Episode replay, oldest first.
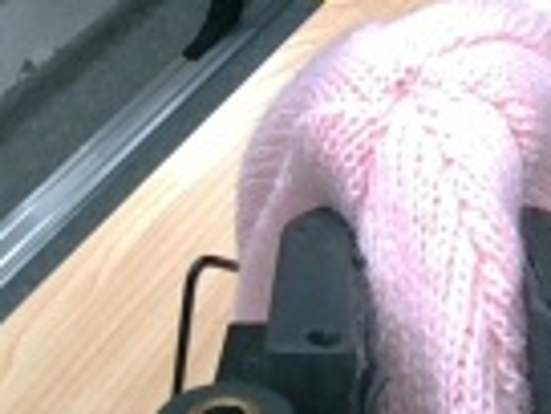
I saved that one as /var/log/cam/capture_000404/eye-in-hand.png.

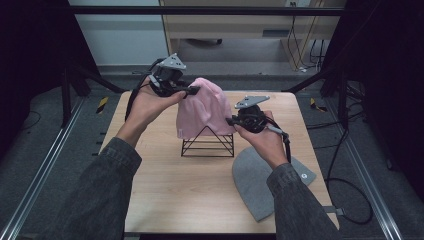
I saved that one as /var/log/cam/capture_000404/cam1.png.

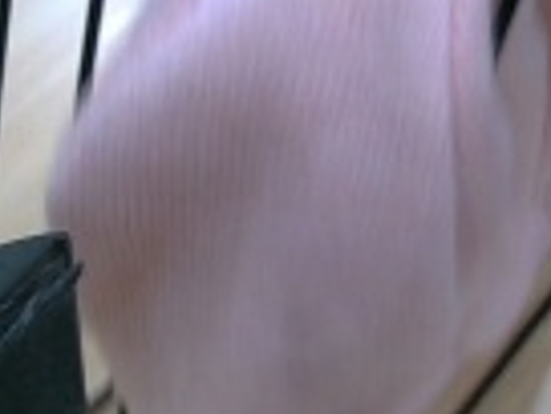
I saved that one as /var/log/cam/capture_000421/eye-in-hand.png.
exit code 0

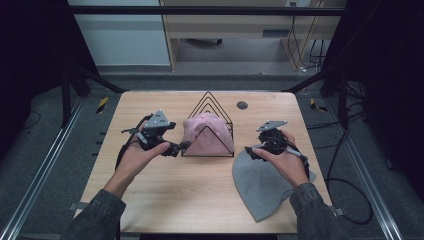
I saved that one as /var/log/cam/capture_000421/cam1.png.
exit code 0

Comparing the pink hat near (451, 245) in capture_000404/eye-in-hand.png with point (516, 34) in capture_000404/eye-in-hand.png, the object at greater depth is point (516, 34) in capture_000404/eye-in-hand.png.
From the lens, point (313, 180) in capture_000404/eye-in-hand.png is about 11.0 cm away.
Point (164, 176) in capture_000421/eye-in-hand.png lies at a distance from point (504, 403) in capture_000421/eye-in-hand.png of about 17.0 cm.
